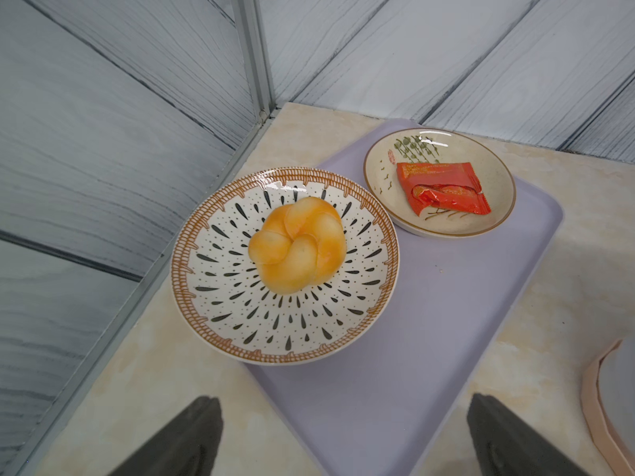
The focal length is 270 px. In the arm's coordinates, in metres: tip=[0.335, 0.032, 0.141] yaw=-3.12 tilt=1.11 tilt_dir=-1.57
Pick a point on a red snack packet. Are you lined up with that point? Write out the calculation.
Red snack packet: pixel (443, 185)
Spot straight below the gripper: (328, 435)
Offset right in the picture ≈ 0.133 m
Offset up in the picture ≈ 0.234 m
Picture right, in the arm's axes = (cos(yaw), sin(yaw)) = (cos(-3.12), sin(-3.12)) = (-1.000, -0.022)
Picture up, in the arm's axes = (-sin(yaw), cos(yaw)) = (0.022, -1.000)
Move = offset right · picture right + offset up · picture up = 0.133 · (-1.000, -0.022) + 0.234 · (0.022, -1.000) = (-0.128, -0.237) m
New position = tip + move = (0.335, 0.032) + (-0.128, -0.237) = (0.207, -0.205) m
Distance to move = √((-0.128)² + (-0.237)²) = 0.269 m
Lined up (within 0.02 m)? 0.269 ≥ 0.02, so no
